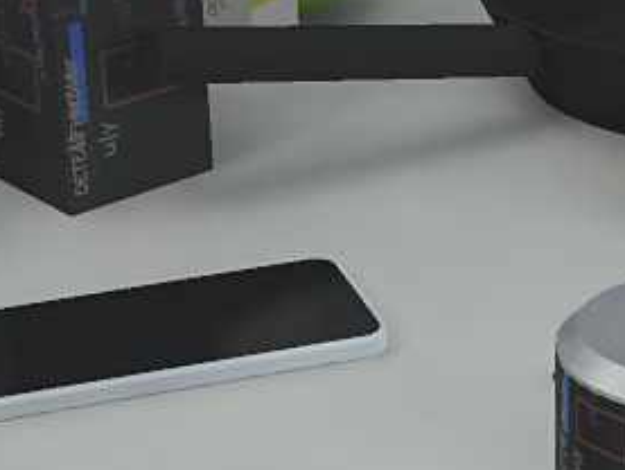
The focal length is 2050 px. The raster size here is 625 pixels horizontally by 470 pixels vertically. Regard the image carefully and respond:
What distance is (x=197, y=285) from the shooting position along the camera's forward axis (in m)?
0.713

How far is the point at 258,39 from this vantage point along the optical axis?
2.553 feet

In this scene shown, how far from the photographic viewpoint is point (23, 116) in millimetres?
800

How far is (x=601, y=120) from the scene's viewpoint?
852 mm
